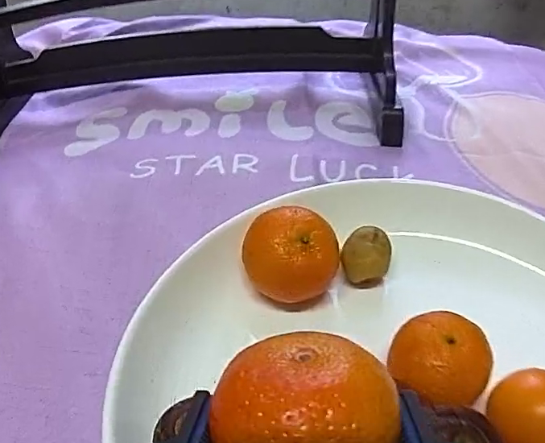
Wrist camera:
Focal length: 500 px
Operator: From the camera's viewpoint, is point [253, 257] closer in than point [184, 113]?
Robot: yes
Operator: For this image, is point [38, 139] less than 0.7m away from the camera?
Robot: yes
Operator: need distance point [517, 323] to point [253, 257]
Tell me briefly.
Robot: Looks like 0.136m.
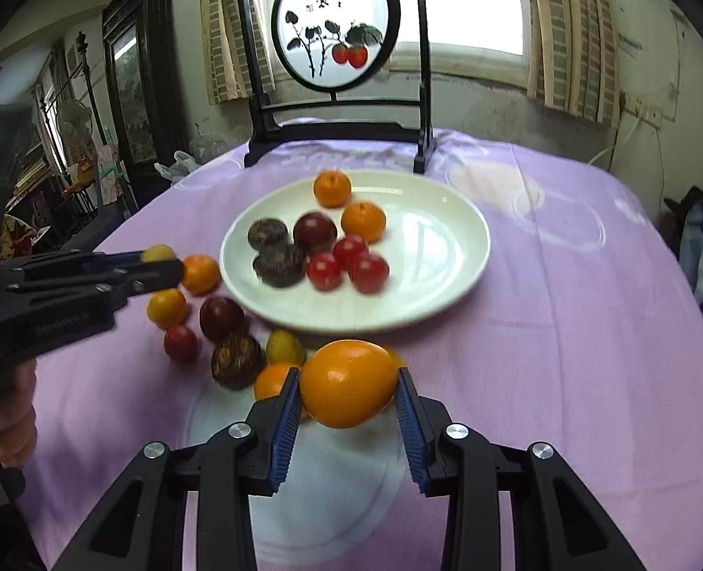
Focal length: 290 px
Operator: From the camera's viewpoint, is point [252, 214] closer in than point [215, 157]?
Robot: yes
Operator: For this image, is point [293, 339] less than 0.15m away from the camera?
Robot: no
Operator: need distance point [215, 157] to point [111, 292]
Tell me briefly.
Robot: Looks like 1.555m.
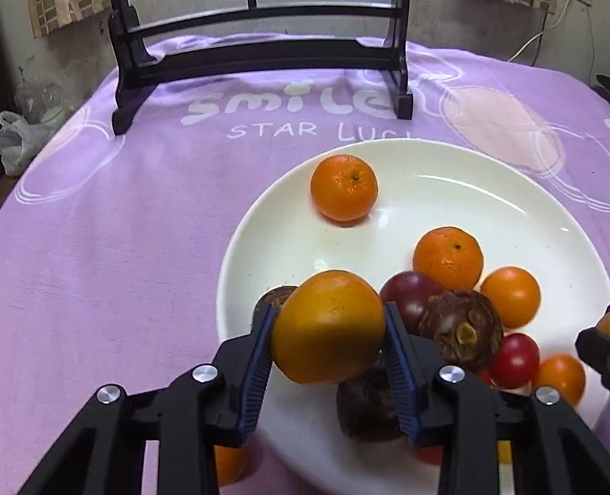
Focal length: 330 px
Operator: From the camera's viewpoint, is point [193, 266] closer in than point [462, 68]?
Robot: yes
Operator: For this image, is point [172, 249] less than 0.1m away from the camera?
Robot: no
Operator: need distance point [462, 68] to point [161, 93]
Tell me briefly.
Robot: Looks like 0.434m.
